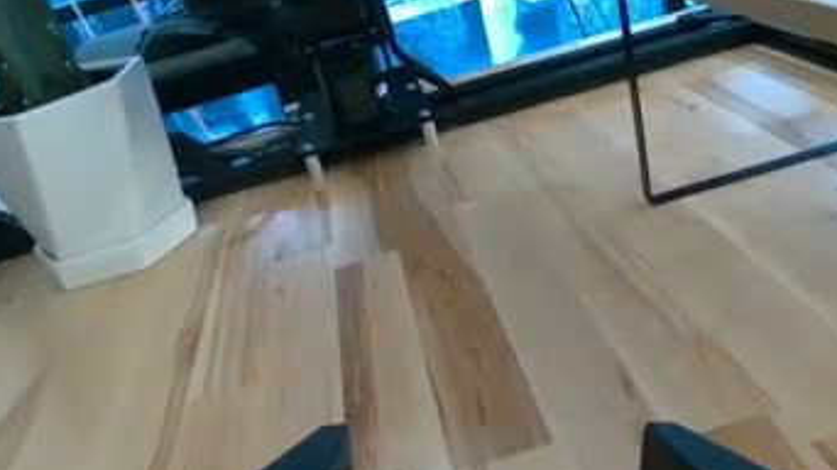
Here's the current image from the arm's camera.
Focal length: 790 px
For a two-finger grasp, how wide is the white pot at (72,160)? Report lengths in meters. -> about 0.122m
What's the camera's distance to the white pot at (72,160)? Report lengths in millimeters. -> about 561mm
